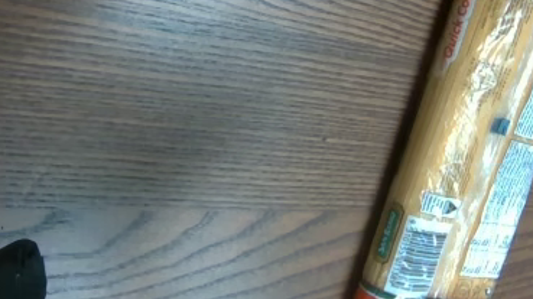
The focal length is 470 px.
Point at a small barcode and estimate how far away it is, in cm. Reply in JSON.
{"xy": [422, 243], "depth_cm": 24.5}
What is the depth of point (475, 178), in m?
0.243
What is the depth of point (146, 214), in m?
0.217
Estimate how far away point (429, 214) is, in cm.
24.2
